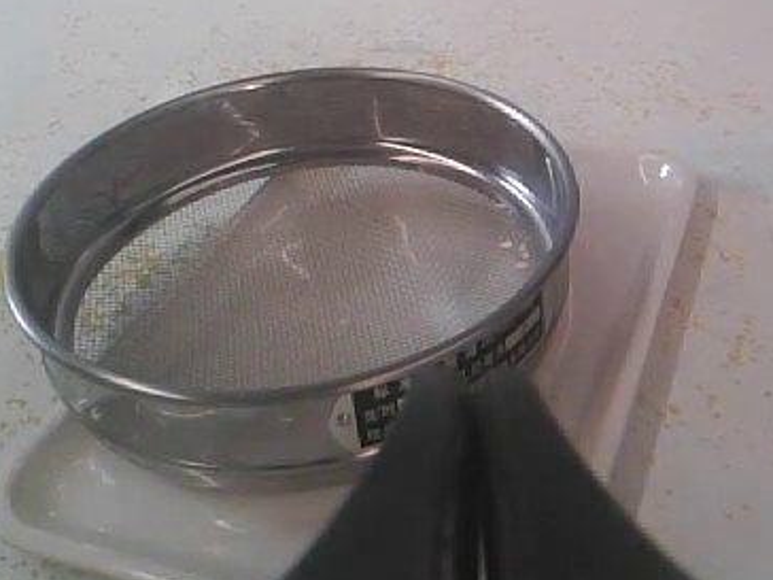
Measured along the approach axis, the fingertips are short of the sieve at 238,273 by 301 mm.
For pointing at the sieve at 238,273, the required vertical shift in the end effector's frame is down.
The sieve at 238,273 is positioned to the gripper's left.
